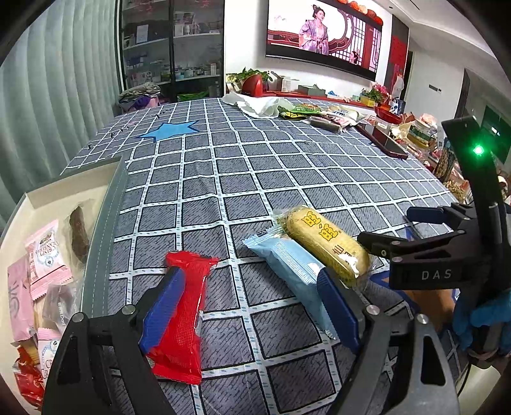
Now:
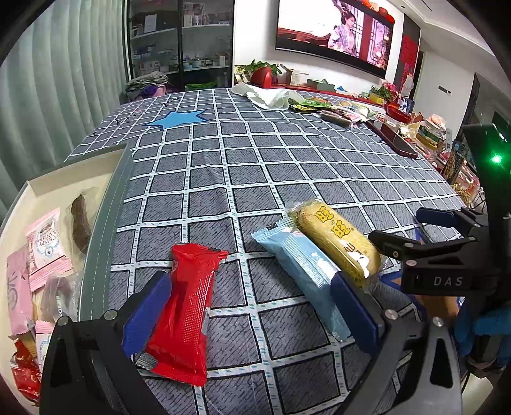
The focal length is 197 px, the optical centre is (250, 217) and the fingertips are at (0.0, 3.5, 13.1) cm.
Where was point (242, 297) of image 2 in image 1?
[235, 300]
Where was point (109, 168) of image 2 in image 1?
[105, 180]
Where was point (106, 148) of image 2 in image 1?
[101, 160]
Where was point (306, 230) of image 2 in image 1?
[294, 234]
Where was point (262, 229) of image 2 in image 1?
[252, 236]
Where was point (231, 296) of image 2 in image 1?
[224, 300]
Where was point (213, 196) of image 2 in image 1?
[205, 205]
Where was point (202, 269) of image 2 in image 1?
[195, 275]
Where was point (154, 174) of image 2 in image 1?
[148, 185]
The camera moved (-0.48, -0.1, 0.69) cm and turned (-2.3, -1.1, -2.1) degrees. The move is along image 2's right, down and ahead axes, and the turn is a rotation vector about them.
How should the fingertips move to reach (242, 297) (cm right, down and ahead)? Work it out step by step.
Match in image 1: (235, 300)
Lens distortion: small
With the camera's turn undone = (235, 300) rotated by (2.3, 1.1, 2.1) degrees = (236, 290)
Disparity in y = 290 − 297 = -7 px, too small to triangulate
Depth ≈ 11.7 cm
Right of the camera ≈ -0.5 cm
Down from the camera ≈ 5.0 cm
From the fingertips = (right, down, depth) − fingertips = (-0.5, 5.0, 11.7) − (0.0, 3.5, 13.1) = (-0.5, 1.5, -1.4) cm
Between the fingers? maybe
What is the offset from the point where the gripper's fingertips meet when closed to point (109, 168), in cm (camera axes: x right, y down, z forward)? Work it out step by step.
Match in image 1: (105, 180)
Lens distortion: too large to triangulate
Depth ≈ 19.3 cm
Right of the camera ≈ -17.6 cm
Down from the camera ≈ -6.1 cm
From the fingertips = (right, down, depth) − fingertips = (-17.6, -6.1, 19.3) − (0.0, 3.5, 13.1) = (-17.6, -9.6, 6.2) cm
Between the fingers? no
